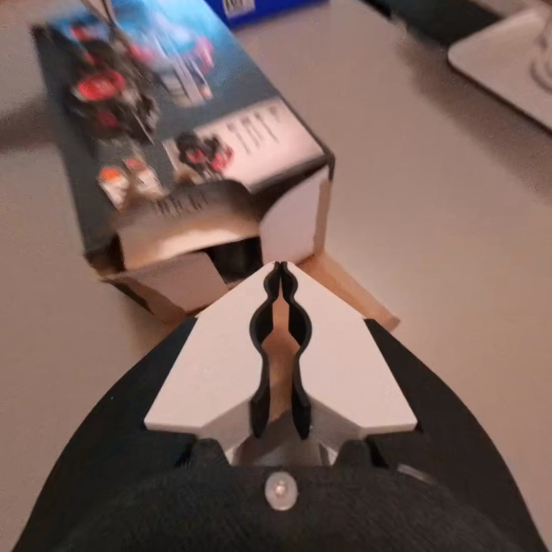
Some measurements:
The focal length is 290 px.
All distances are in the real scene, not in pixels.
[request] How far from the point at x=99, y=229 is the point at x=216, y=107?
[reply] Approx. 10.2 centimetres.
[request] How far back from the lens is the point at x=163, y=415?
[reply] Approx. 6.4 centimetres.
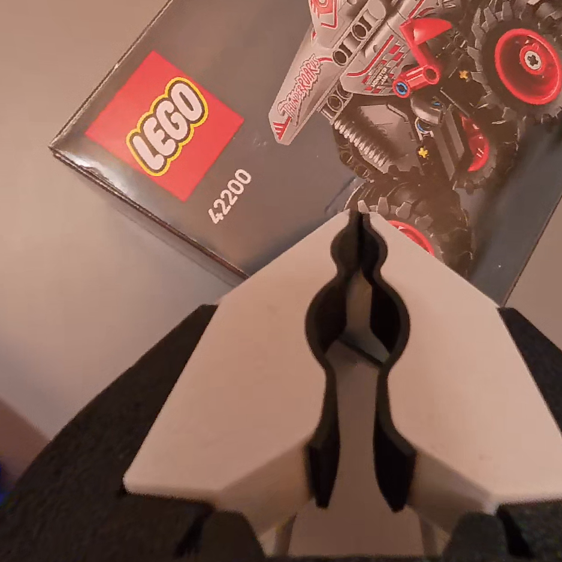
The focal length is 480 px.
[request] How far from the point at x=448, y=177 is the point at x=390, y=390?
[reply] Approx. 12.9 centimetres.
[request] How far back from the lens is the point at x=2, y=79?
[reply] Approx. 21.5 centimetres.
